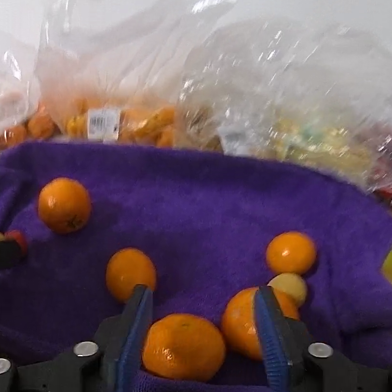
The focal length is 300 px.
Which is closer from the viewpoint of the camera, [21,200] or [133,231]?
[133,231]

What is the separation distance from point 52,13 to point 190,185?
191mm

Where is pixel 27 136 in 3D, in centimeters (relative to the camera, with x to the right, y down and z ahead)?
(-23.6, -8.8, 36.4)

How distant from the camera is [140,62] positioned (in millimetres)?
272

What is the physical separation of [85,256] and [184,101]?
0.17 meters

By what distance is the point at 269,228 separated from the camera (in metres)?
0.24

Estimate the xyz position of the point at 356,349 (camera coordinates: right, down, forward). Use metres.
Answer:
(0.092, 0.086, 0.134)

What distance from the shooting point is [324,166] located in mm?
251

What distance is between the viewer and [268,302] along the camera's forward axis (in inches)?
3.90

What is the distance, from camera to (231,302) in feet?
0.51

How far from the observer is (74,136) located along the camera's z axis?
0.37m

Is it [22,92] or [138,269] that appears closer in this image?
[138,269]

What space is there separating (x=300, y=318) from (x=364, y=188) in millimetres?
138

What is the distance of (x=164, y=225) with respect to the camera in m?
0.24

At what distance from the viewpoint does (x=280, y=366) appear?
0.07 metres

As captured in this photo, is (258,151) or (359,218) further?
(258,151)

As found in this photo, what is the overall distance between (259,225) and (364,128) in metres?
0.12
